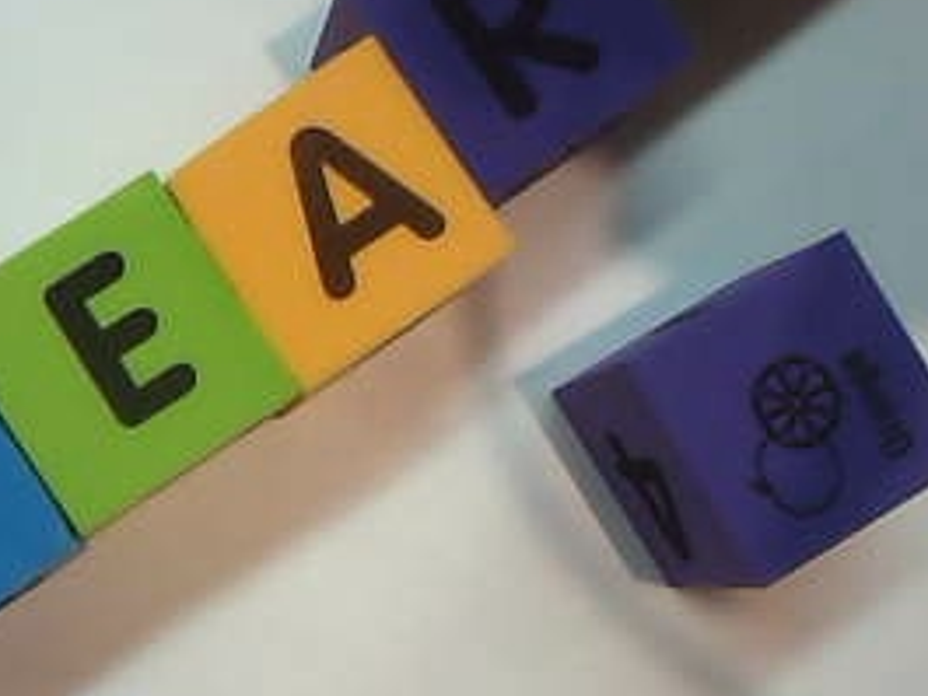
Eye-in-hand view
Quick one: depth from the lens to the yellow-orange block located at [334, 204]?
29.4 centimetres
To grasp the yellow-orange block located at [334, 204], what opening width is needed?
4.8 centimetres
